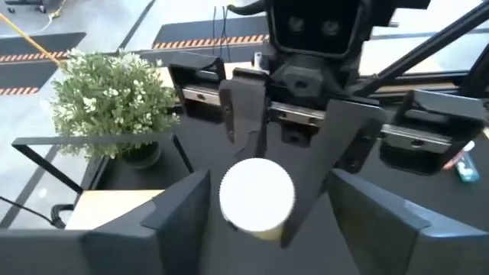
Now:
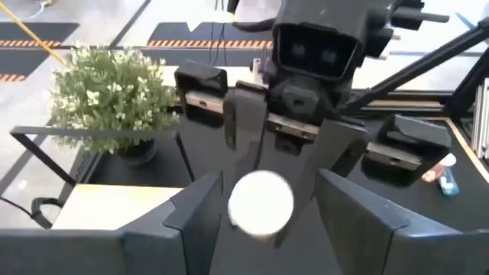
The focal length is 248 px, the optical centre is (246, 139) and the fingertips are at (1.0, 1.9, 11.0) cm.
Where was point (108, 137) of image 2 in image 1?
[108, 142]
